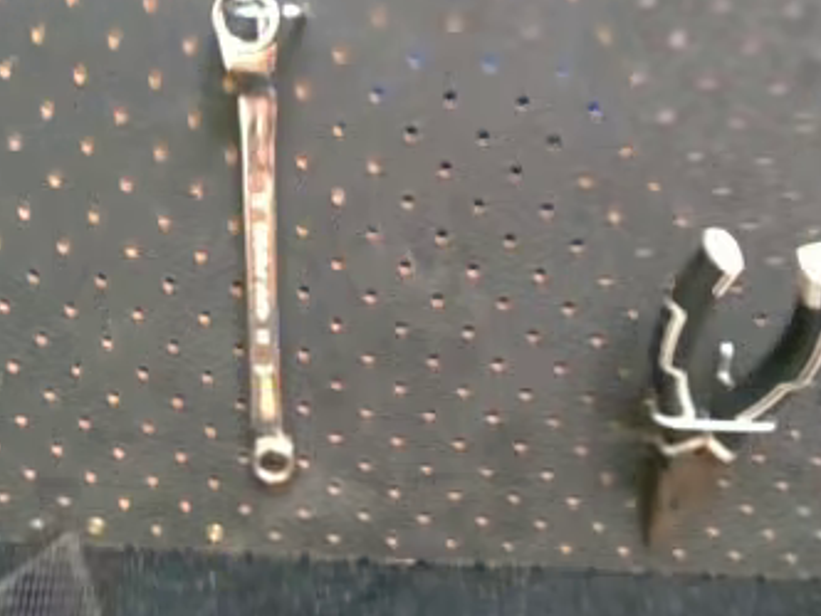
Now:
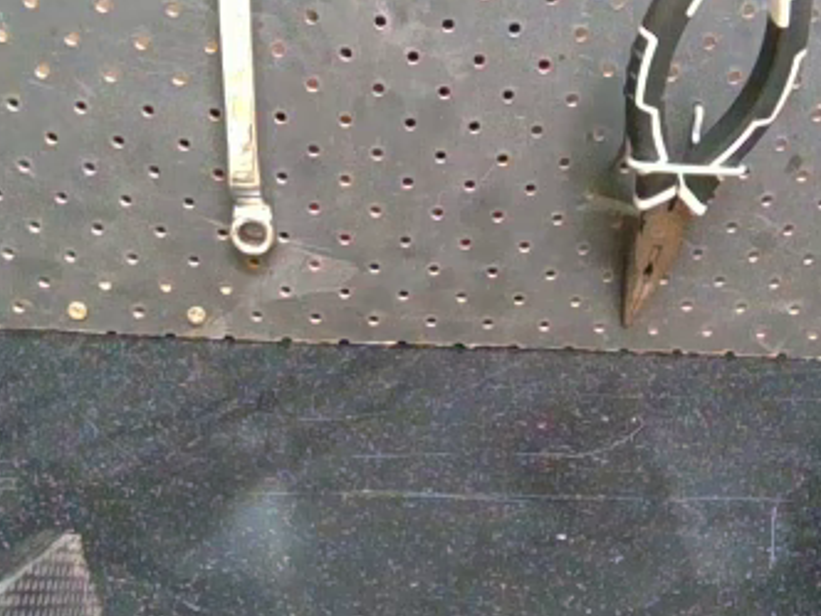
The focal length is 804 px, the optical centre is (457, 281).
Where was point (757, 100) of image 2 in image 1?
[786, 365]
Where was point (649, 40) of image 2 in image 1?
[676, 314]
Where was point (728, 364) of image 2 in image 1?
[757, 590]
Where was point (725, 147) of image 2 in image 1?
[753, 402]
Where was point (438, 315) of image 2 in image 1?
[459, 536]
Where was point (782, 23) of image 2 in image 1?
[813, 304]
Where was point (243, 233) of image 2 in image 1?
[264, 461]
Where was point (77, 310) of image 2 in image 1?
[96, 526]
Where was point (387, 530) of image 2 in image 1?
out of view
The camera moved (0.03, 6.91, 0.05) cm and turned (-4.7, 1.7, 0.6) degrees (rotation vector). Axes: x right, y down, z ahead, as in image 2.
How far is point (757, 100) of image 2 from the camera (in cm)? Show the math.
Same point in image 1: (786, 365)
Lens distortion: small
Corrected for the turn = (786, 365) rotated by (4.7, -1.7, -0.6) degrees = (757, 295)
Parallax in y = 295 - 100 = 195 px
Pixels from centre = 295 - 281 = 14 px
Depth = (focal length × move down - pixels from centre × move ahead) / parallax = (804 × 6.91 - 14 × 0.05) / 195 = (5555.64 - 0.7) / 195 = 5554.94 / 195 = 28.5 cm
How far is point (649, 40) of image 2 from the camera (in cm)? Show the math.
Same point in image 1: (676, 314)
Lens distortion: small
Corrected for the turn = (676, 314) rotated by (4.7, -1.7, -0.6) degrees = (651, 246)
Parallax in y = 246 - 40 = 206 px
Pixels from centre = 246 - 281 = -35 px
Depth = (focal length × move down - pixels from centre × move ahead) / parallax = (804 × 6.91 - (-35) × 0.05) / 206 = (5555.64 - (-1.75)) / 206 = 5557.39 / 206 = 27.0 cm
